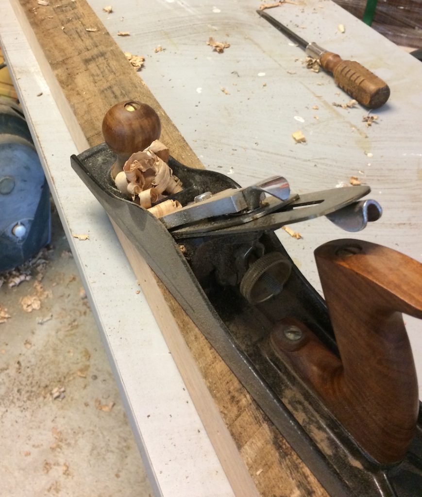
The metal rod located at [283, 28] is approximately 0.007 m in width.
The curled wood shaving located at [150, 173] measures 0.041 m across.
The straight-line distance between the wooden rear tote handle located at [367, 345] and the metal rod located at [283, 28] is 0.490 m.
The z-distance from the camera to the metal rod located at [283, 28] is 0.745 m.
